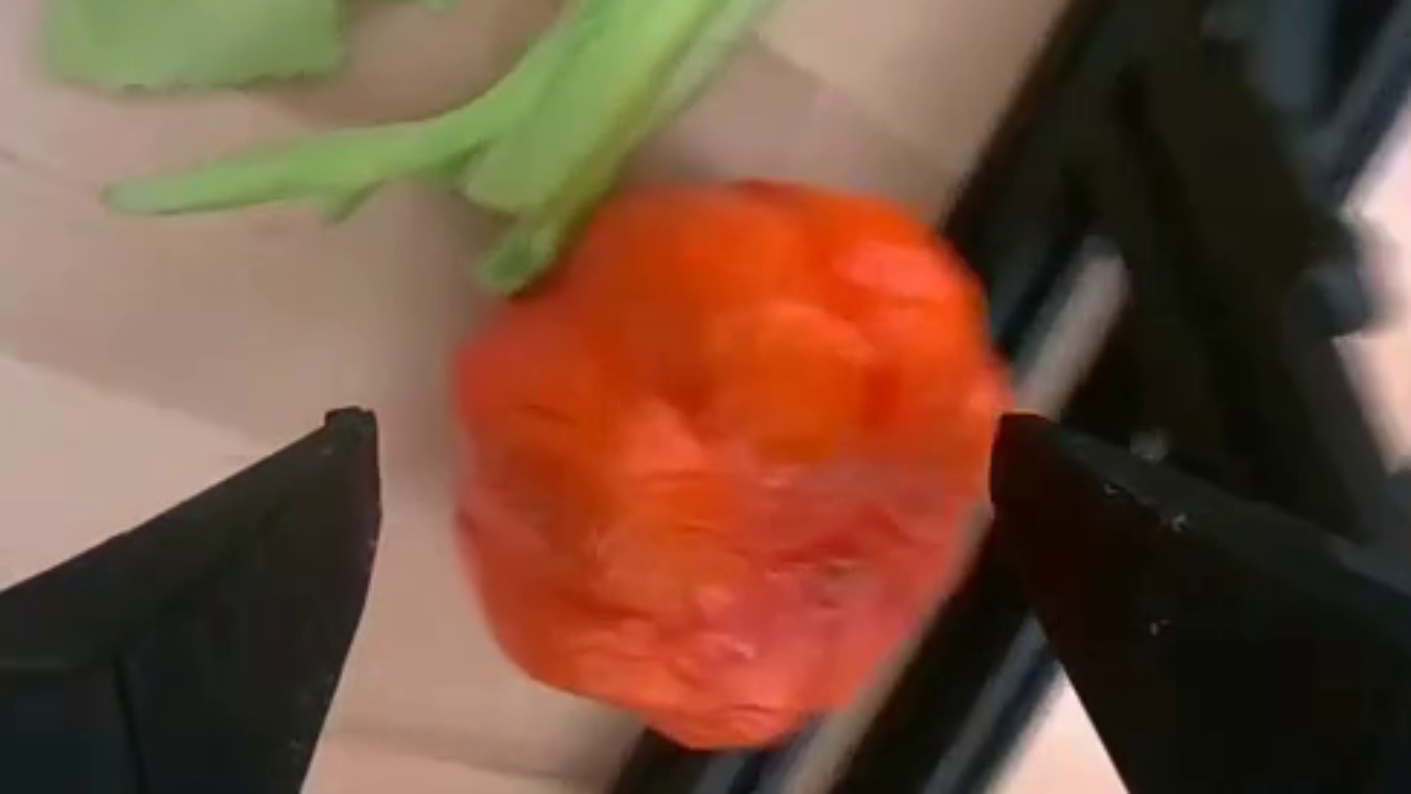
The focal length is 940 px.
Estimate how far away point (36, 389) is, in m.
0.131
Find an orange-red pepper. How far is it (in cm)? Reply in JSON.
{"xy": [714, 456], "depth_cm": 11.5}
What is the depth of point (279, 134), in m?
0.133
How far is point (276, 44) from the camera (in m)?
0.126
